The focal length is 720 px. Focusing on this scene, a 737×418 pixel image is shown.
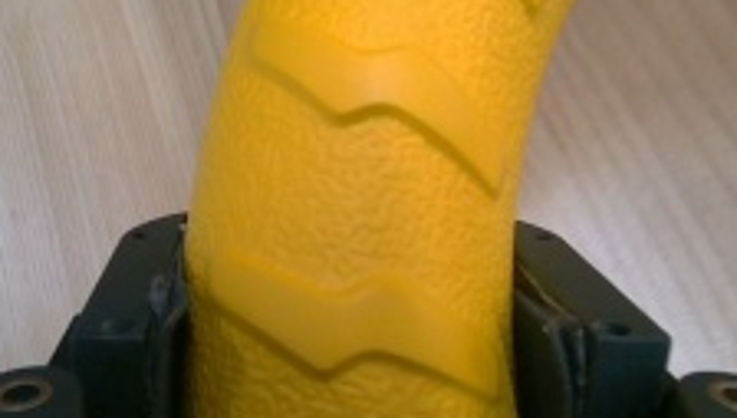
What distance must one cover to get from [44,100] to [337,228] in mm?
166

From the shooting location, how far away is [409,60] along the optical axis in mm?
73

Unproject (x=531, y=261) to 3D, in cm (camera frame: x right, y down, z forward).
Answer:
(2.0, 0.7, 9.1)

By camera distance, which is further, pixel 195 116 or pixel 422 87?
pixel 195 116

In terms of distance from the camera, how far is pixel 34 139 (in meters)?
0.201

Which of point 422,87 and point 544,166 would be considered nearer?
point 422,87

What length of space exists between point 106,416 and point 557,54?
6.26 inches

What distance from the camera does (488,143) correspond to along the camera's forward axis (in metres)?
0.076

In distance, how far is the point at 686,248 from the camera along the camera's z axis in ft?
0.579

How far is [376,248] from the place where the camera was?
72 mm

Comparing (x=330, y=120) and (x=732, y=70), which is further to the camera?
(x=732, y=70)

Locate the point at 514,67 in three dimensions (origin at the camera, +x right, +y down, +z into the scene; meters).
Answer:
(0.015, -0.015, 0.078)

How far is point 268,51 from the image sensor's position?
0.249 ft

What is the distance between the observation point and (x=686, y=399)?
0.238ft

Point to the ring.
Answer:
[370,113]

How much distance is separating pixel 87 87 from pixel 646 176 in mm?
154

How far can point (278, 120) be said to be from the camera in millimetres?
74

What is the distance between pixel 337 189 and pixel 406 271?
11mm
